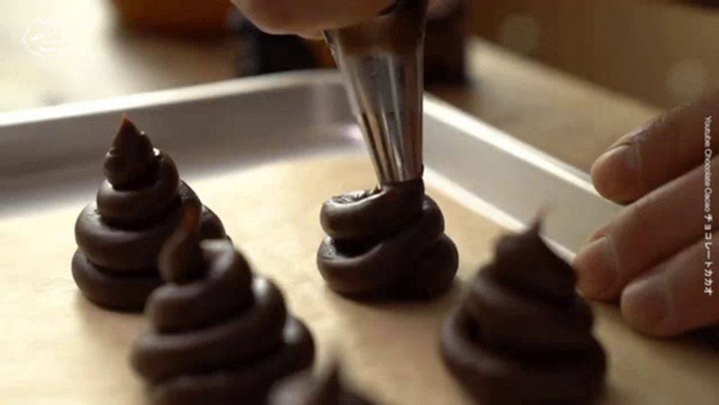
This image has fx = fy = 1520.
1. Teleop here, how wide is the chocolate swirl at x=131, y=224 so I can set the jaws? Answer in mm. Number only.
36
